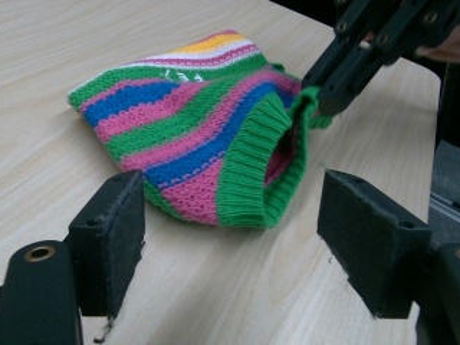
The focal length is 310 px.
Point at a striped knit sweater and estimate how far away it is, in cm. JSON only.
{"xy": [196, 118], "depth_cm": 17.9}
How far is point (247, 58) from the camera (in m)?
0.243
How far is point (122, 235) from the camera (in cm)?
7.8
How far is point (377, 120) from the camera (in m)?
0.281
